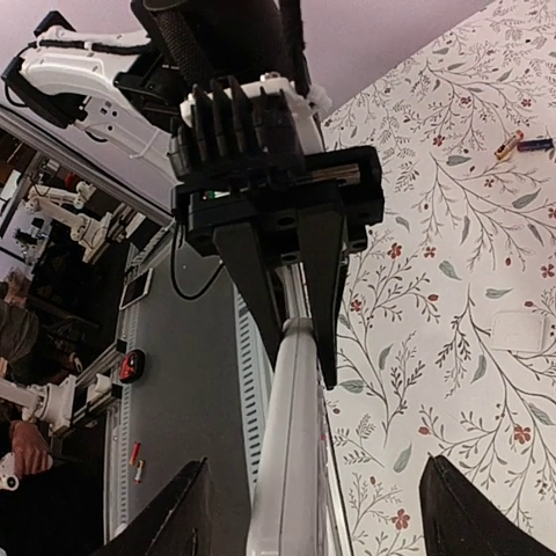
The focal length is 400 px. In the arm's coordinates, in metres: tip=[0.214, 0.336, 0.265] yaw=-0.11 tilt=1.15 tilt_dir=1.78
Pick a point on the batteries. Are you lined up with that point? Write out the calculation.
Batteries: at (524, 144)
Where the gripper would land if lowered vertically: (315, 480)
Offset right in the image ≈ 0.125 m
Offset up in the image ≈ 0.322 m
Image right, in the arm's axes = (cos(yaw), sin(yaw)) = (cos(-0.11), sin(-0.11)) = (0.994, -0.110)
Image up, in the arm's axes = (-sin(yaw), cos(yaw)) = (0.110, 0.994)
Move = offset right * image right + offset up * image up = 0.125 * (0.994, -0.110) + 0.322 * (0.110, 0.994) = (0.160, 0.306) m
New position = tip + move = (0.214, 0.336) + (0.160, 0.306) = (0.374, 0.642) m
Distance to move = sqrt(0.160^2 + 0.306^2) = 0.345 m
Lined up (within 0.02 m)? 0.345 >= 0.02, so no
